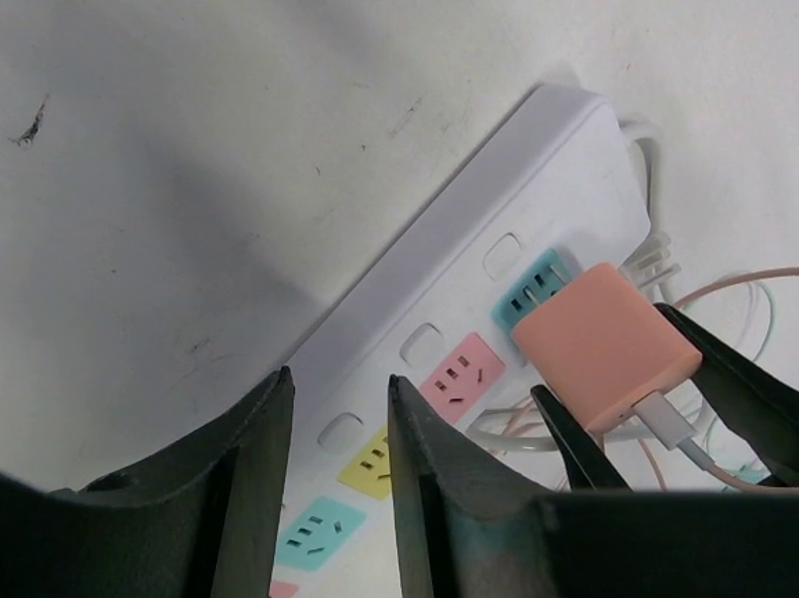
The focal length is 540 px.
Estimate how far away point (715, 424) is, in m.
0.467
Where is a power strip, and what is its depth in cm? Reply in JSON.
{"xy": [546, 205], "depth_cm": 18.4}
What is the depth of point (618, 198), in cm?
20.0
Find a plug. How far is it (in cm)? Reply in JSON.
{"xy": [607, 352], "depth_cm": 16.9}
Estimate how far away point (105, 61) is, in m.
0.128
